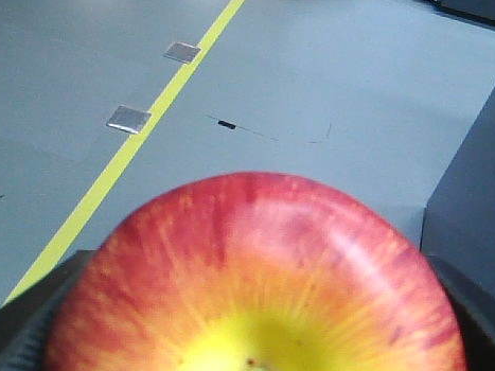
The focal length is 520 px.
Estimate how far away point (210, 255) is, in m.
0.089
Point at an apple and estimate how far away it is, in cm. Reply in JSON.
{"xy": [257, 294], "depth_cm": 8.7}
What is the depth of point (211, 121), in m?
1.853
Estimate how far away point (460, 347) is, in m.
0.091
